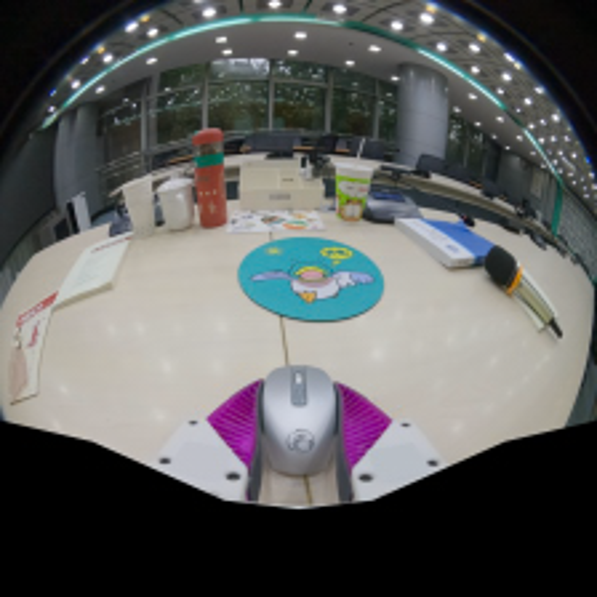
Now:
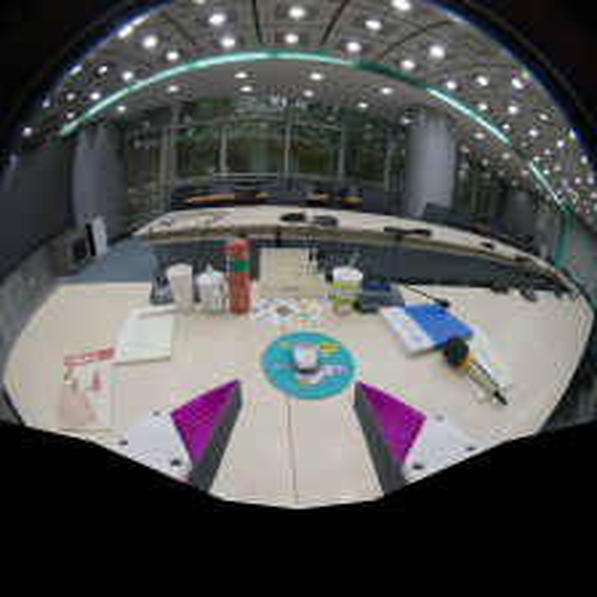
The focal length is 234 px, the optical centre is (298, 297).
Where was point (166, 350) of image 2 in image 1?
[109, 276]
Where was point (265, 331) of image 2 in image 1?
[245, 240]
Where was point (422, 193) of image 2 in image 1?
[414, 145]
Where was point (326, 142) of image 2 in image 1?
[311, 103]
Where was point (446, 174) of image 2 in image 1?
[439, 128]
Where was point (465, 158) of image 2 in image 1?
[456, 120]
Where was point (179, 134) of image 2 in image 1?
[159, 106]
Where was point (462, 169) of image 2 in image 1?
[454, 130]
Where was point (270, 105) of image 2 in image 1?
[252, 70]
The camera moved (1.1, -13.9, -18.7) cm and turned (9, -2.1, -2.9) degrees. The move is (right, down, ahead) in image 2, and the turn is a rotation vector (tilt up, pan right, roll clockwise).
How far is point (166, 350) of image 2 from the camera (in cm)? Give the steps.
In image 1: (109, 276)
Lens distortion: too large to triangulate
Depth by eye ≈ 51.3 cm
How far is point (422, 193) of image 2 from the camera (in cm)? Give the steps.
In image 1: (414, 145)
Lens distortion: too large to triangulate
Depth by eye ≈ 351.9 cm
